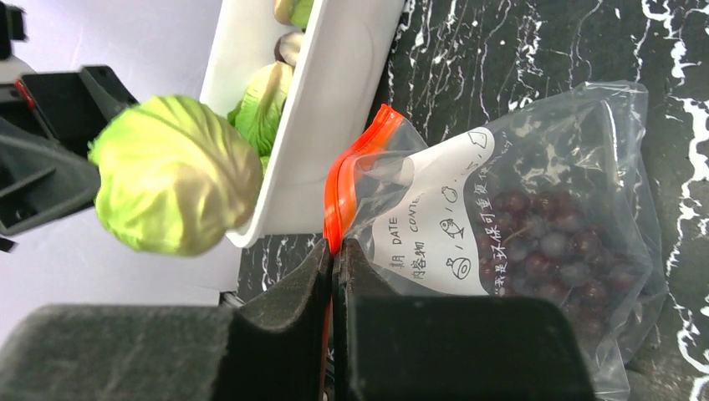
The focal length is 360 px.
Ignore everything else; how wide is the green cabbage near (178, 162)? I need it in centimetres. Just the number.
8.8
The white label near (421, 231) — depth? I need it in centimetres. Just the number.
15.7
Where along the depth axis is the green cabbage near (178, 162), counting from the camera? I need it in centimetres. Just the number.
18.8
